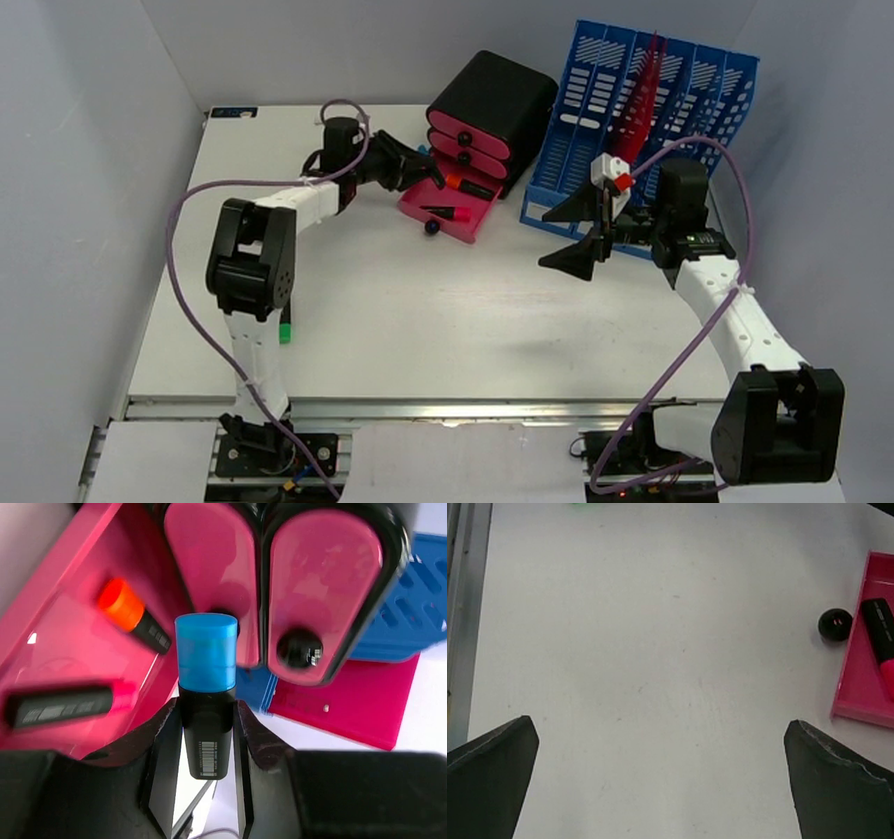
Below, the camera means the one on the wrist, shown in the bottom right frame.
Q1. Work out whether the black knob at pixel [835, 624] or the surface at [825, 567] is the more distant one.
A1. the surface at [825, 567]

Q2. Quick one: the surface at [835, 770] nearer the lens than the surface at [703, 705]?
A2. yep

Q3. Depth-wise, the surface at [572, 785] or the surface at [785, 561]: which comes first?
A3. the surface at [572, 785]

Q4. the depth at the surface at [736, 565]?
A4. about 19.4 in

